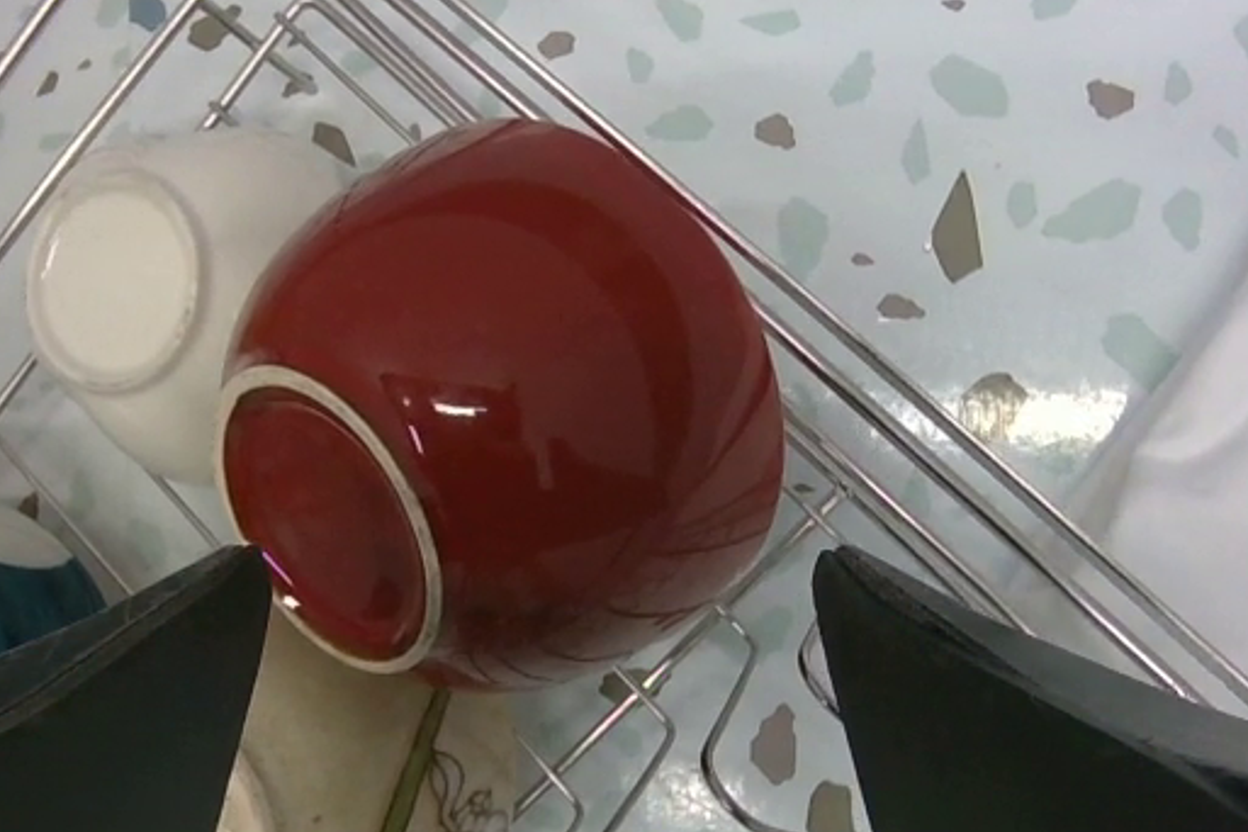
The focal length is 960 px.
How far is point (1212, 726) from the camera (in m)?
0.08
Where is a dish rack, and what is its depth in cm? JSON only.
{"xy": [891, 475], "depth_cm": 24.3}
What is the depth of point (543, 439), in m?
0.15
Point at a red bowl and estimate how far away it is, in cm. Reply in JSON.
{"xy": [502, 429], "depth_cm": 14.8}
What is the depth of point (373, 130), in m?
0.28
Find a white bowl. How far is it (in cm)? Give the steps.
Location: (161, 232)
Edge pixels: (93, 418), (224, 130)
Apparent size = sqrt((224 - 93)^2 + (418 - 130)^2) = 316 px
Real size: about 7.9 cm
Distance = focal length * real size / apparent size = 960 * 7.9 / 316 = 24.0 cm
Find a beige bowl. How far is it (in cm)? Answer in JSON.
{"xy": [370, 791], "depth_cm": 19.5}
